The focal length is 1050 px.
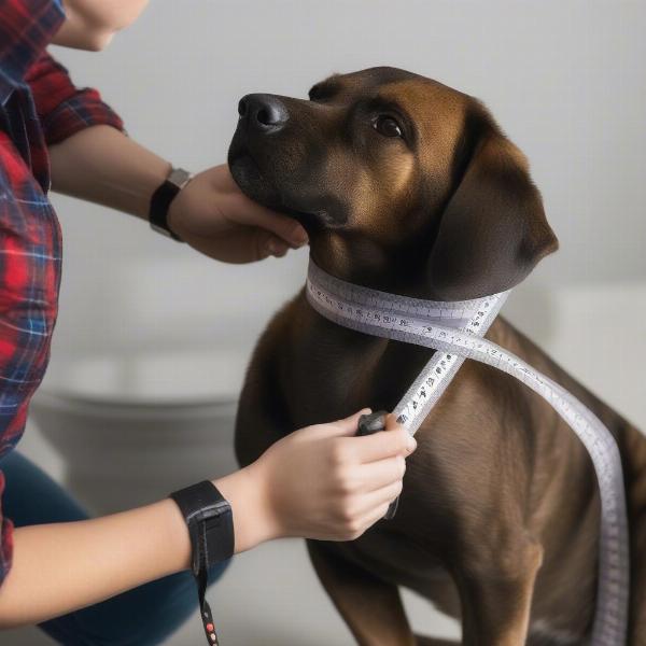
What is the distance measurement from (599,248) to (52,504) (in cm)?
118

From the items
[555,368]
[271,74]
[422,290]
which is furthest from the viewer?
[271,74]

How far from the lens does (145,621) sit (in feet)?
4.87

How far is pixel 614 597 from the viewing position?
1.41 meters

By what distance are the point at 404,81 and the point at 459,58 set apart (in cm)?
79

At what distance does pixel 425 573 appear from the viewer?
1296 mm

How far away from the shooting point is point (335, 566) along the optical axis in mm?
1409

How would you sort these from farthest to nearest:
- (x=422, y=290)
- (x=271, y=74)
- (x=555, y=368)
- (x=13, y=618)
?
(x=271, y=74), (x=555, y=368), (x=422, y=290), (x=13, y=618)

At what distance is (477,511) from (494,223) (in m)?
0.33

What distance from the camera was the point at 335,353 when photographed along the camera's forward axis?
1187 millimetres

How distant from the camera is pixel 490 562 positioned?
46.4 inches

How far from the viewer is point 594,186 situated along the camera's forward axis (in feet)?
6.61

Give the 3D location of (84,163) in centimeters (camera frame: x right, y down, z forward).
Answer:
(-33, -22, 145)

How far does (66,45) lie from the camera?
1.05 m

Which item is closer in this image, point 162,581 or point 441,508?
point 441,508

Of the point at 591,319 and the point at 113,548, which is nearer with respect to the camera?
the point at 113,548

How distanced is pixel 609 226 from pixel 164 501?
1.31 meters

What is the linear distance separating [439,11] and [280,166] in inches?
36.3

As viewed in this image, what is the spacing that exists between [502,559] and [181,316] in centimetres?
98

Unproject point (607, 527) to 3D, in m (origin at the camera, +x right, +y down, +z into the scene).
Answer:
(0.37, 0.27, 1.38)

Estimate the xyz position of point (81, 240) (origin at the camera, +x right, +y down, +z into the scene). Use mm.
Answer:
(-440, -150, 1919)

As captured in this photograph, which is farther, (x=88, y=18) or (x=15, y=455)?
(x=15, y=455)

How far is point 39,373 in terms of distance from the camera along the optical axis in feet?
3.40
